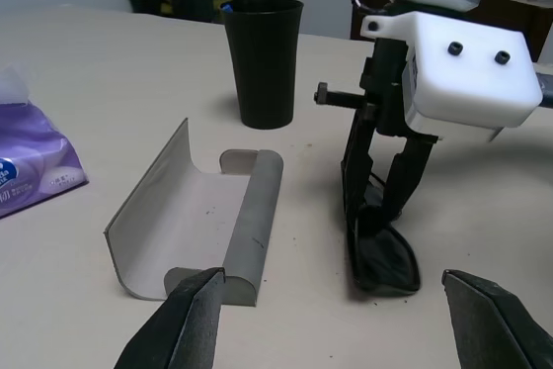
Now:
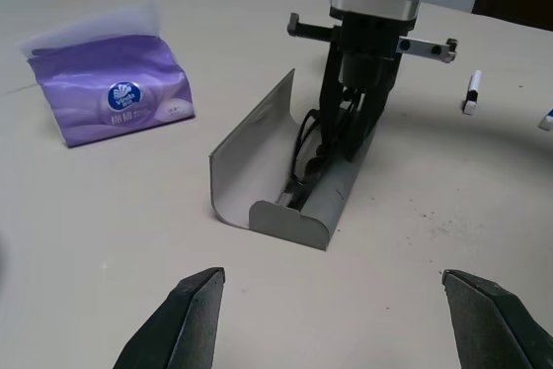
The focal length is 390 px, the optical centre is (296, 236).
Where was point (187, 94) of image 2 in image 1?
[74, 160]
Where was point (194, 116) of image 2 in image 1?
[87, 181]
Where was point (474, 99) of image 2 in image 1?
hidden
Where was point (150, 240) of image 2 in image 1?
[50, 339]
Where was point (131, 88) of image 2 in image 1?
[3, 164]
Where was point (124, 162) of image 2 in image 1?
[8, 249]
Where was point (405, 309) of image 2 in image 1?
[349, 353]
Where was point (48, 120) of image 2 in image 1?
out of view
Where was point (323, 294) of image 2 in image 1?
[261, 357]
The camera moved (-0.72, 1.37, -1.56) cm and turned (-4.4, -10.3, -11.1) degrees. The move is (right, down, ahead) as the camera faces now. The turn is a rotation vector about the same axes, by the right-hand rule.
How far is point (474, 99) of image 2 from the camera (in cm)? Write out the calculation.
Same point in image 1: hidden, so can't triangulate
Estimated depth ≈ 39.3 cm
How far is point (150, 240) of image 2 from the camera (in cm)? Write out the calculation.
Same point in image 1: (50, 339)
Lens distortion: small
With the camera's turn undone = (50, 339) rotated by (4.4, 10.3, 11.1) degrees = (130, 262)
Disparity in y = 262 - 240 = 22 px
Pixels from centre = 262 - 236 = 26 px
Depth = (focal length × move down - pixels from centre × move ahead) / disparity = (390 × 1.37 - 26 × (-1.56)) / 22 = (534.3 - (-40.56)) / 22 = 574.86 / 22 = 26.1 cm
